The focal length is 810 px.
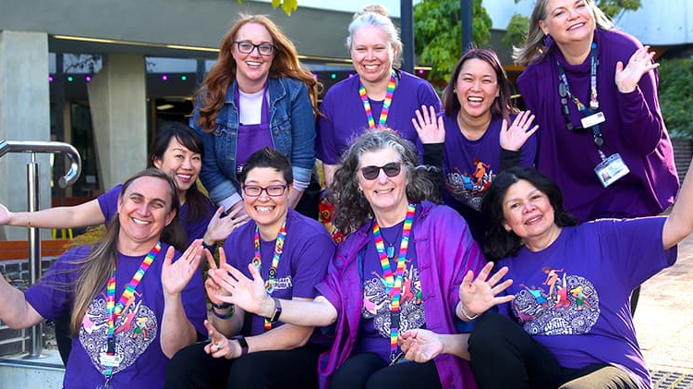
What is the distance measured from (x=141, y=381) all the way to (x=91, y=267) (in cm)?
56

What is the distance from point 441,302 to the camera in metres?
3.22

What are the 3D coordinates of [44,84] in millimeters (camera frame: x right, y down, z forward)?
(-4087, -1490, 11055)

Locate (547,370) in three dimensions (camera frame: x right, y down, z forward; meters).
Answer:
(0.75, 0.66, 3.03)

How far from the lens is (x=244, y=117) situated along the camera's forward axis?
13.9ft

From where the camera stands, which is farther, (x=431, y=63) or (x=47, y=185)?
(x=431, y=63)

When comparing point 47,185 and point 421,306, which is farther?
point 47,185

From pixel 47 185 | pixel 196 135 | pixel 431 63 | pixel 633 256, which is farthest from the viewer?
pixel 431 63

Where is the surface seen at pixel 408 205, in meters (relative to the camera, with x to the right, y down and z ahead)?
(0.26, 0.05, 3.42)

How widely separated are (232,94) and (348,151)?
97cm

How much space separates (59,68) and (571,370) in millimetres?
12725

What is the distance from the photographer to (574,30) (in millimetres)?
3525

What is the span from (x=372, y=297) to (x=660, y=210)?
138 cm

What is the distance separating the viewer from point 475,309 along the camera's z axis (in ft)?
10.2

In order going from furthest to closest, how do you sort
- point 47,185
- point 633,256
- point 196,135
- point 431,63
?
point 431,63 > point 47,185 > point 196,135 > point 633,256

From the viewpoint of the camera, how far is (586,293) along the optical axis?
10.4 feet

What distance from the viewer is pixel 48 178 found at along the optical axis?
424 inches

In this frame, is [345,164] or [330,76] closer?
[345,164]

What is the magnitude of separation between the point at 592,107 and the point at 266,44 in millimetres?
1648

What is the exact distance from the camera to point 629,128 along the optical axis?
3494mm

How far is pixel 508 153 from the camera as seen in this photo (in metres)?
3.59

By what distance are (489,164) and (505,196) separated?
17.7 inches

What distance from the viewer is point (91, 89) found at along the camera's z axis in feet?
45.2
